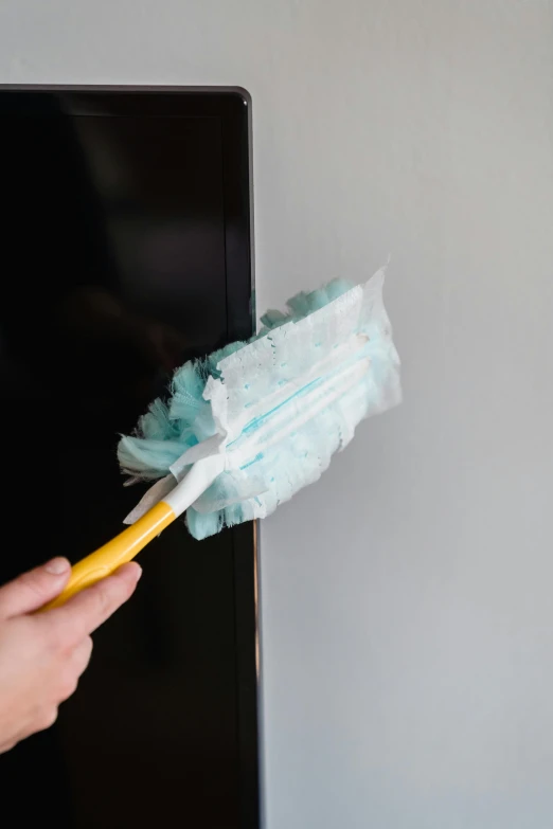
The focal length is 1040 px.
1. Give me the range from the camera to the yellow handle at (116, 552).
About 58.2 cm.
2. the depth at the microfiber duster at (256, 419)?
I'd estimate 69.8 cm.
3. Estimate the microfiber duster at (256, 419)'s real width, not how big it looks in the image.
About 11.1 cm across.
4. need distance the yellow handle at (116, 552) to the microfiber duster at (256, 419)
Estimated: 15.7 cm.
